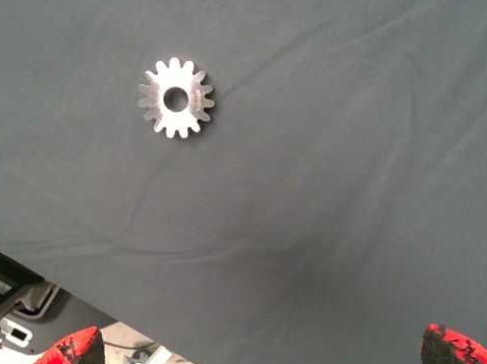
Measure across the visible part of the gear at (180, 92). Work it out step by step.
Real size ≈ 4.8 cm
Endpoints: (153, 118), (204, 72)
Apparent size = sqrt((204 - 153)^2 + (118 - 72)^2) = 69 px
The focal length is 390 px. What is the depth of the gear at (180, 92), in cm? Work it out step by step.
Distance from the camera = focal length * real size / apparent size = 390 * 4.8 / 69 = 27.1 cm
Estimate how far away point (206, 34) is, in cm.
26.1
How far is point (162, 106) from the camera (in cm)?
27.6
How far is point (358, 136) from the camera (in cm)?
28.9
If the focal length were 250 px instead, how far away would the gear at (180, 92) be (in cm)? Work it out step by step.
Distance from the camera = focal length * real size / apparent size = 250 * 4.8 / 69 = 17.4 cm
